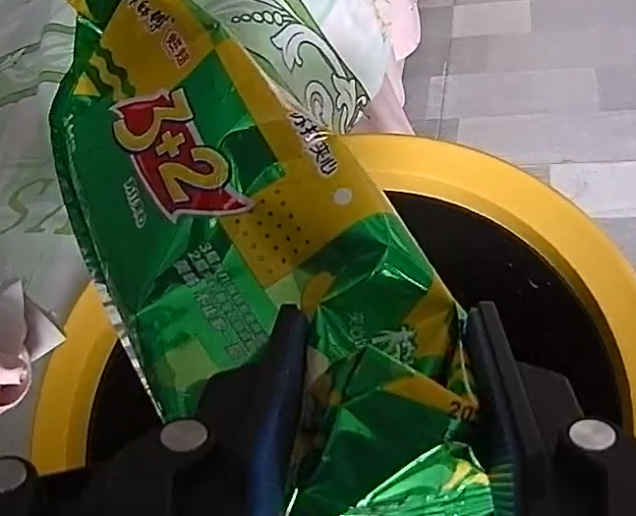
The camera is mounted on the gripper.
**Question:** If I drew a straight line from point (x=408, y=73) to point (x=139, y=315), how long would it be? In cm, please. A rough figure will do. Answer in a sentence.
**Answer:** The vector from point (x=408, y=73) to point (x=139, y=315) has a length of 95 centimetres.

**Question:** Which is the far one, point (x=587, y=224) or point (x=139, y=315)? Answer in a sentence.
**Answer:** Of point (x=587, y=224) and point (x=139, y=315), the more remote from the camera is point (x=587, y=224).

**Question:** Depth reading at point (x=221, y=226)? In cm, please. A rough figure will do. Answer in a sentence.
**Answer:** The z-distance from the camera to point (x=221, y=226) is 14 centimetres.

